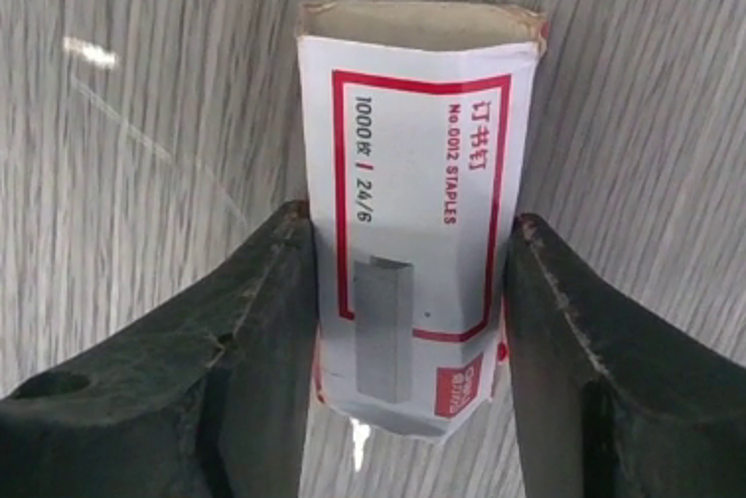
the red-and-white box at 417,68 - width (cm): 3.1
the red-and-white box at 417,68 observed depth (cm): 11.8
